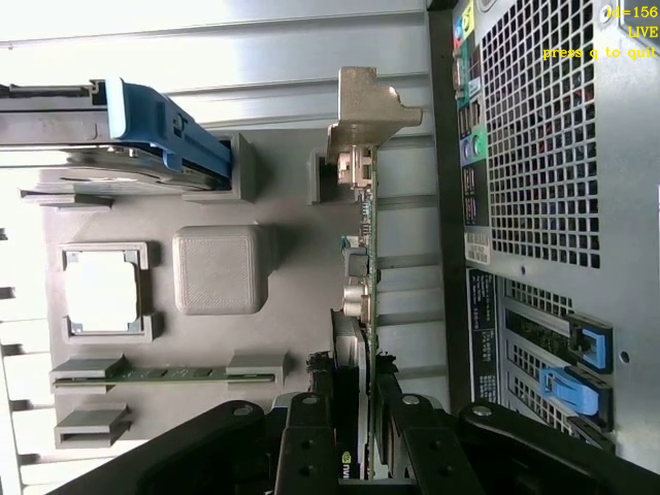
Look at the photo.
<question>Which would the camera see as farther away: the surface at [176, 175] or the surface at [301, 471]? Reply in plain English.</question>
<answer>The surface at [176, 175] lies farther out.</answer>
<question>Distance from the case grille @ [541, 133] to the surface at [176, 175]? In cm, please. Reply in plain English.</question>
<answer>Roughly 15.3 cm.</answer>
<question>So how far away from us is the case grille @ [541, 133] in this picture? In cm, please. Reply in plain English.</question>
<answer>16.5 cm, roughly.</answer>
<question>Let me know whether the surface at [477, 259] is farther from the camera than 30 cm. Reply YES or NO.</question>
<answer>NO</answer>
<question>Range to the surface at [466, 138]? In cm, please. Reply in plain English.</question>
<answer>The depth is 24.2 cm.</answer>
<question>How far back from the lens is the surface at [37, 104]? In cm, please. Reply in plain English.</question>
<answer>About 11.6 cm from the camera.</answer>
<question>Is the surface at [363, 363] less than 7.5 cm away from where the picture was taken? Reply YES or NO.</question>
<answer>NO</answer>
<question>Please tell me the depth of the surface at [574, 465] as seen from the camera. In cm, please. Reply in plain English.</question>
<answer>It's about 7.8 cm away.</answer>
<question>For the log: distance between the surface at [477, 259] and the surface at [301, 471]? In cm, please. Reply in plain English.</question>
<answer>19.4 cm or so.</answer>
